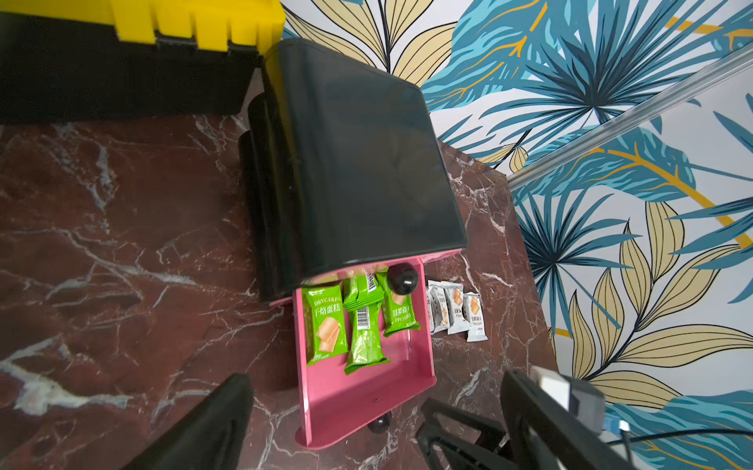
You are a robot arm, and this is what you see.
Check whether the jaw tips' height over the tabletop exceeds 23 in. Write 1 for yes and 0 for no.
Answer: 0.
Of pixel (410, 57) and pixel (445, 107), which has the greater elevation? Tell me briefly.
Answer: Of pixel (410, 57) and pixel (445, 107), pixel (410, 57) is higher.
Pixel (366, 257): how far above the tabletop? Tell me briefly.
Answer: Relative to the tabletop, the height of pixel (366, 257) is 7.2 in.
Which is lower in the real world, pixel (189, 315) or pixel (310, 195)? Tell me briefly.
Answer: The one that's lower is pixel (189, 315).
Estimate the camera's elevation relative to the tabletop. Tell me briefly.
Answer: The camera is 13.4 in above the tabletop.
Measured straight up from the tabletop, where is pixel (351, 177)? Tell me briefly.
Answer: Relative to the tabletop, the height of pixel (351, 177) is 7.1 in.
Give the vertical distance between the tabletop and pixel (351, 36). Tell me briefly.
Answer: Relative to the tabletop, the height of pixel (351, 36) is 3.6 in.
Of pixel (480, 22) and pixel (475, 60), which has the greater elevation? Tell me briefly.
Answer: The one that's higher is pixel (480, 22).
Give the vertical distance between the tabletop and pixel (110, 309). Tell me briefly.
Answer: Relative to the tabletop, the height of pixel (110, 309) is 0.0 in.
